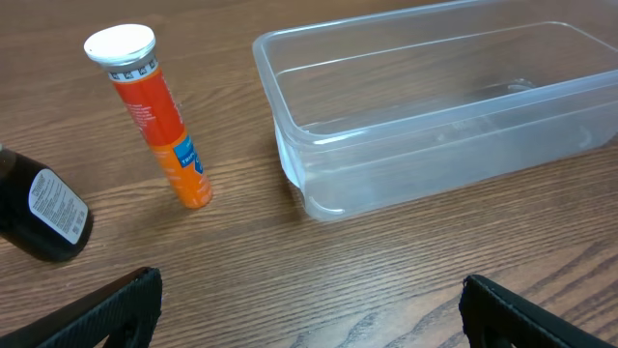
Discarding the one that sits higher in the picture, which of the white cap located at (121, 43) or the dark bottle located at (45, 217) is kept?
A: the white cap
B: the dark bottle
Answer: B
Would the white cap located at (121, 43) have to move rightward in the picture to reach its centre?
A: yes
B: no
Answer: A
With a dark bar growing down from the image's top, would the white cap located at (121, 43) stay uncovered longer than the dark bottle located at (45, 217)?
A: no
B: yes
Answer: A
